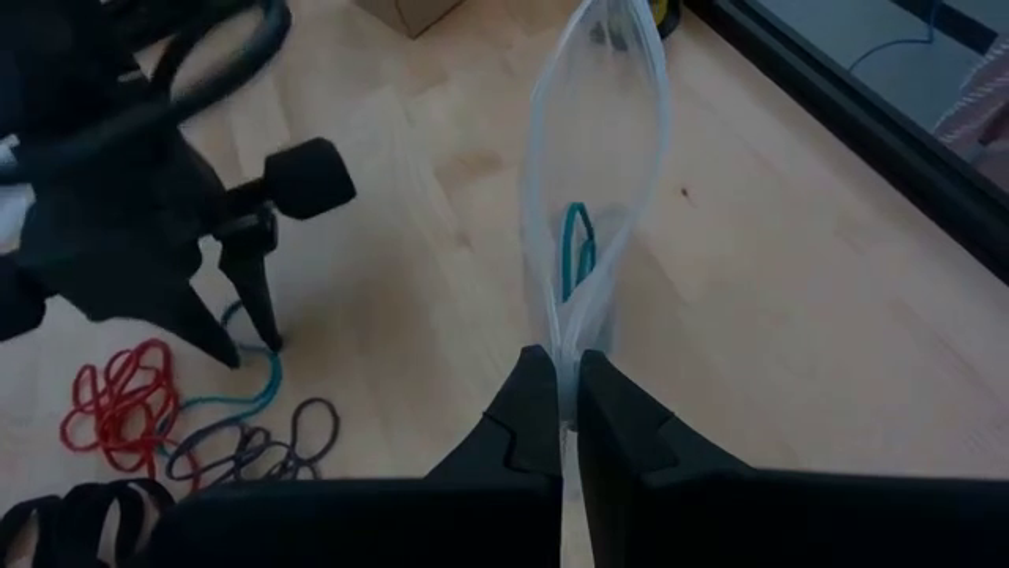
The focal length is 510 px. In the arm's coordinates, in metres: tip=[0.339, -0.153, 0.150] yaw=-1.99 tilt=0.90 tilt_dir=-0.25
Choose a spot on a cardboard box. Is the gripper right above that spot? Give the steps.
Cardboard box: pixel (412, 24)
Where the gripper would land: (599, 485)
Error right in the image ≈ -0.116 m
Error up in the image ≈ 0.340 m
Image right, in the arm's axes = (cos(yaw), sin(yaw)) = (cos(-1.99), sin(-1.99)) = (-0.407, -0.913)
Image up, in the arm's axes = (-sin(yaw), cos(yaw)) = (0.913, -0.407)
Move = error right × image right + error up × image up = -0.116 × (-0.407, -0.913) + 0.340 × (0.913, -0.407) = (0.358, -0.032) m
Target = tip + move = (0.339, -0.153) + (0.358, -0.032) = (0.697, -0.185) m
Length of the move = √(0.358² + (-0.032)²) = 0.359 m
Lined up (within 0.02 m)? 0.359 ≥ 0.02, so no
